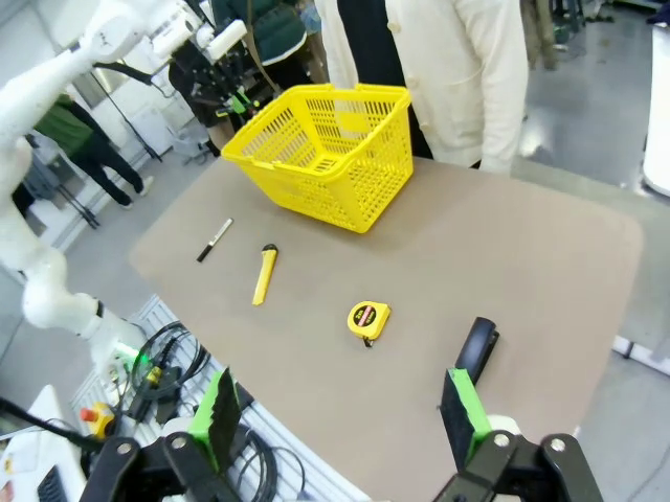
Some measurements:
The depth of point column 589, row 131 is 1697 mm.
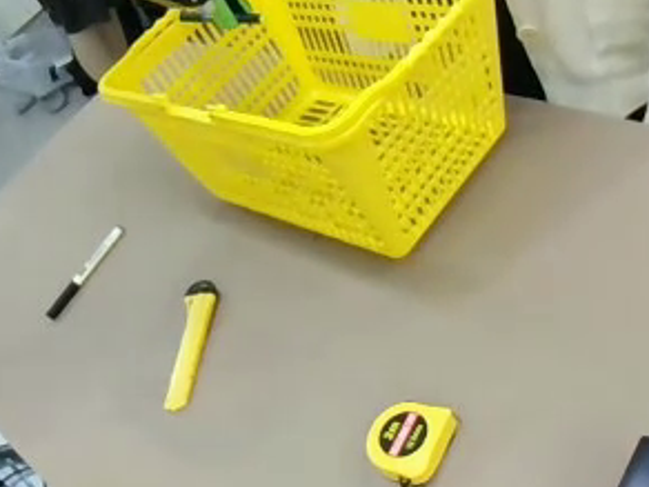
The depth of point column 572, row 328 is 619 mm.
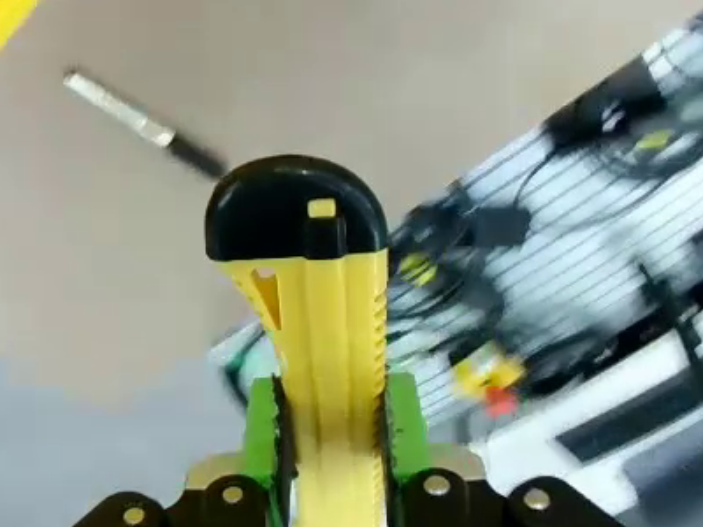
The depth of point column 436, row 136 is 478 mm.
